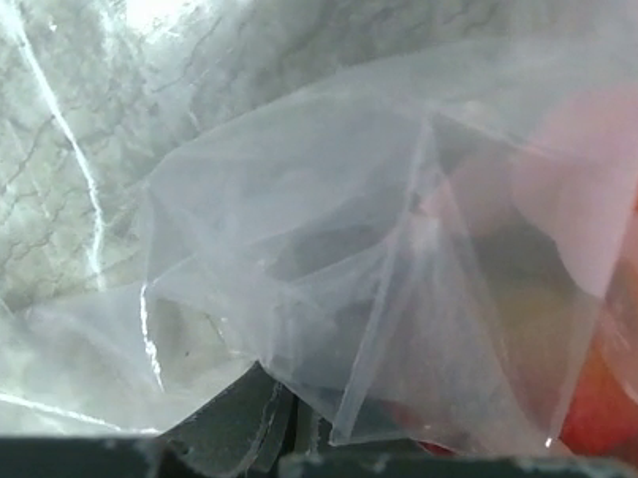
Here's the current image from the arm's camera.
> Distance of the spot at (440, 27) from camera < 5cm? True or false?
false
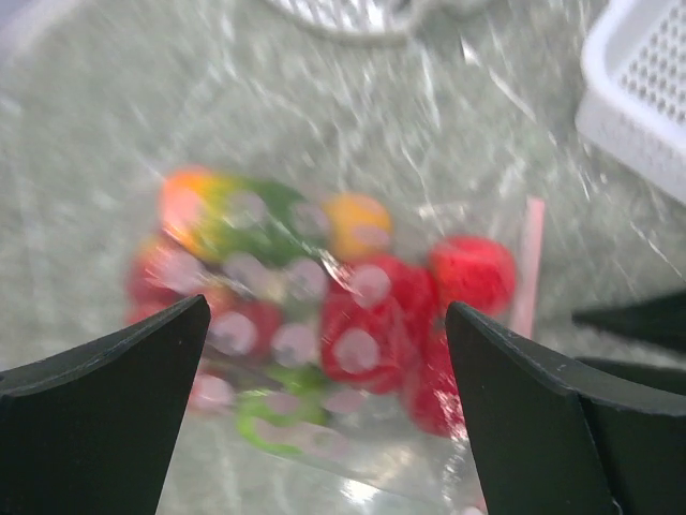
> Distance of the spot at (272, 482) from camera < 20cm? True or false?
false
